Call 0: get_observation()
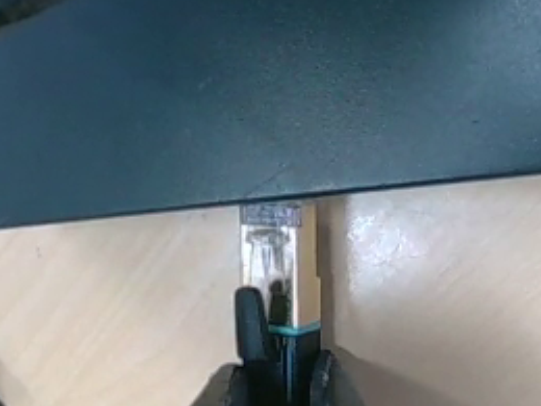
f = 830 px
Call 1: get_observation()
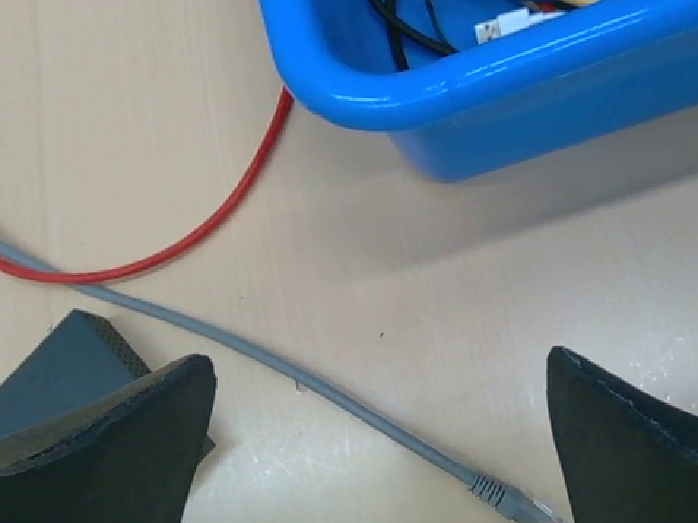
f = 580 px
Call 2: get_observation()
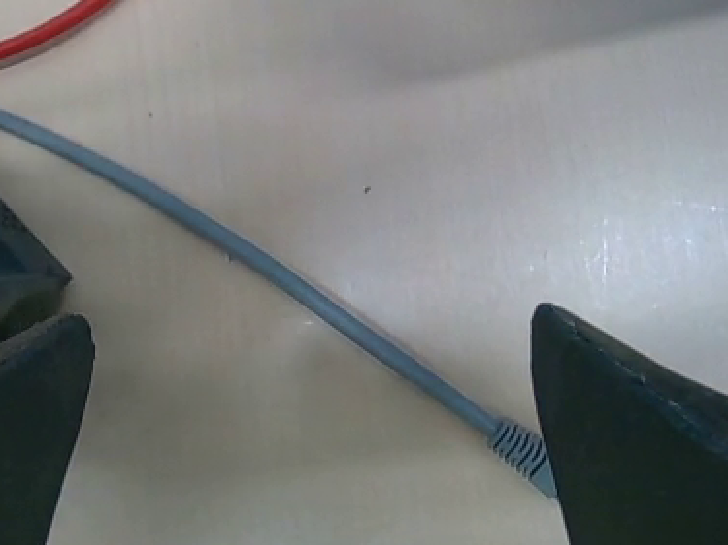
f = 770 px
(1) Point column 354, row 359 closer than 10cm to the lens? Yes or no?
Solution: No.
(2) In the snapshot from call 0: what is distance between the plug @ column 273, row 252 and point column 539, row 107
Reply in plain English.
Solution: Looks like 5.2cm.
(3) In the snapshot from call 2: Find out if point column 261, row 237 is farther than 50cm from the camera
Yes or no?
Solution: No.
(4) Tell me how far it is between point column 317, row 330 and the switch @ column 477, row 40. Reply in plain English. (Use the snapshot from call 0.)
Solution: roughly 5.8cm
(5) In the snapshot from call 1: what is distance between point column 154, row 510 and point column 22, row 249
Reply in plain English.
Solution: It's about 29.5cm.
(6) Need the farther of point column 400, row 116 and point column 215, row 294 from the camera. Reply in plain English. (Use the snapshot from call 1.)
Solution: Point column 215, row 294 is the farther one.
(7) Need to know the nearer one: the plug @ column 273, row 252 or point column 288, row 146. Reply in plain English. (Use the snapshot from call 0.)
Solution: Point column 288, row 146 sits closer.
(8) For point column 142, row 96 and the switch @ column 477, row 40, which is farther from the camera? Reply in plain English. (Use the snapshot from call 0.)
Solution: Point column 142, row 96 lies farther out.
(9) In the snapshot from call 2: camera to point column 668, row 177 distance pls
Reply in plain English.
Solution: 22.5cm or so.
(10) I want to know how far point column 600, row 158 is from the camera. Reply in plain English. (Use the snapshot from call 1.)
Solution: Close to 28.2cm.
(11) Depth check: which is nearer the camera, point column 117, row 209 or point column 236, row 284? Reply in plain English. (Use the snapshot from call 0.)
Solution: Closer: point column 117, row 209
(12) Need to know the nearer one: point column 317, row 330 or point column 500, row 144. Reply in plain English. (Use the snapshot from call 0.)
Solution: It looks like point column 500, row 144 is nearer.
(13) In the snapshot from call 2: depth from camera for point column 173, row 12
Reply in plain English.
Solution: It's roughly 25.5cm from the lens.
